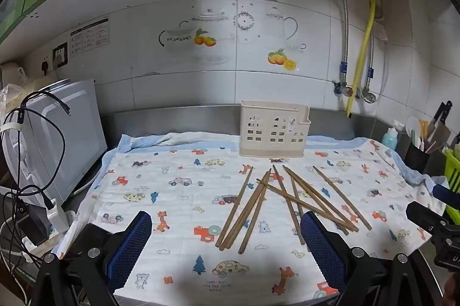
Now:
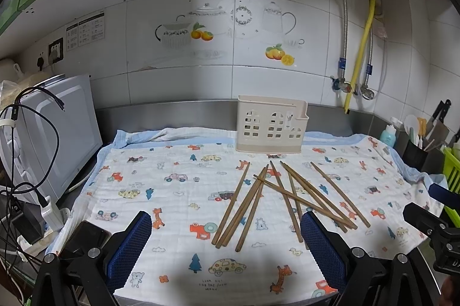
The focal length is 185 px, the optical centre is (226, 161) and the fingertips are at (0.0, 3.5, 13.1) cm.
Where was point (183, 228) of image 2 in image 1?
[188, 231]
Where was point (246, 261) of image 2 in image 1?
[249, 263]
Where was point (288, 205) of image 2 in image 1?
[290, 208]
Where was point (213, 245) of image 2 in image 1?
[217, 248]
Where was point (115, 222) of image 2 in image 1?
[120, 225]
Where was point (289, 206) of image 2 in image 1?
[292, 209]
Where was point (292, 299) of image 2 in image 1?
[294, 300]
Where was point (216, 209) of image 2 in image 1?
[219, 212]
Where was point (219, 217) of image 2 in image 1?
[223, 220]
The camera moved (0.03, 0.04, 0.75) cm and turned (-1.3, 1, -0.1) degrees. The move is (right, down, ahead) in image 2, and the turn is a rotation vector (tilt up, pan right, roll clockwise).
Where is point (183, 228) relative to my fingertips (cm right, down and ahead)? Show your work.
Match in image 1: (188, 231)
Lens distortion: small
Without the rotation = (188, 231) rotated by (1.3, -1, 0.1) degrees = (185, 226)
Disparity in x = 185 - 183 = 2 px, too small to triangulate
Depth by eye ≈ 28.4 cm
Right of the camera ≈ -6.9 cm
Down from the camera ≈ 11.1 cm
Offset = (right, down, depth) - fingertips = (-6.9, 11.1, 28.4) - (0.0, 3.5, 13.1) = (-6.9, 7.6, 15.3) cm
Between the fingers? no
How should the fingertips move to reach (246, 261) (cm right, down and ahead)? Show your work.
Match in image 1: (249, 263)
Lens distortion: too large to triangulate
Depth by eye ≈ 23.9 cm
Right of the camera ≈ 3.0 cm
Down from the camera ≈ 14.6 cm
Offset = (right, down, depth) - fingertips = (3.0, 14.6, 23.9) - (0.0, 3.5, 13.1) = (3.0, 11.1, 10.8) cm
Between the fingers? no
